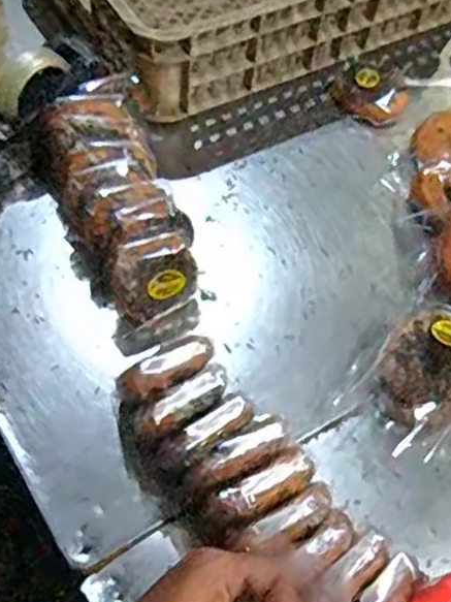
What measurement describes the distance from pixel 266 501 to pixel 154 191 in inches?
14.34

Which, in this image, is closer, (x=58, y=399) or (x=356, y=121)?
(x=58, y=399)

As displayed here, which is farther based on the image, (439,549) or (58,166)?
(58,166)

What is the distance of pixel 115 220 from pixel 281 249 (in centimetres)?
21.5

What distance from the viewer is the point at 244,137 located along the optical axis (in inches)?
38.54

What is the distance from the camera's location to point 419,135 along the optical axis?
38.08 inches

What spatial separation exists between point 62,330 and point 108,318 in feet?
0.17

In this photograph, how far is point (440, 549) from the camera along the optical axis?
679mm

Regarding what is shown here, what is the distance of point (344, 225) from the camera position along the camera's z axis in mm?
907

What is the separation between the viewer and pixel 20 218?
878 mm

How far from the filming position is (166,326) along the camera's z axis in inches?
31.66

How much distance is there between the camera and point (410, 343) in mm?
741

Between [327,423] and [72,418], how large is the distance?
0.26 meters

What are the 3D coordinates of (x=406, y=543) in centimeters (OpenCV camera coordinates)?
(17.3, 23.2, 67.9)

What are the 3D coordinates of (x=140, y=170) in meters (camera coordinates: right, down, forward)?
(-0.092, -0.142, 0.810)

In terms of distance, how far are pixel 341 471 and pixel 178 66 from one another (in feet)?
1.71

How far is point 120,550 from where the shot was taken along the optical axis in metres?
0.67

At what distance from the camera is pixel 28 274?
83.8 cm

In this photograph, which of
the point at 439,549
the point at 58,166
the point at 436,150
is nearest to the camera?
the point at 439,549

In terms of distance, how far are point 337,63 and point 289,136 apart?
0.467 feet

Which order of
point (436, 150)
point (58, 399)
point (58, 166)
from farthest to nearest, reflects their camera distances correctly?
point (436, 150), point (58, 166), point (58, 399)

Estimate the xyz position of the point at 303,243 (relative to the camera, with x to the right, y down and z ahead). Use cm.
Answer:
(9.6, -7.0, 88.7)

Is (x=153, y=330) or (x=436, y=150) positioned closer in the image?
(x=153, y=330)
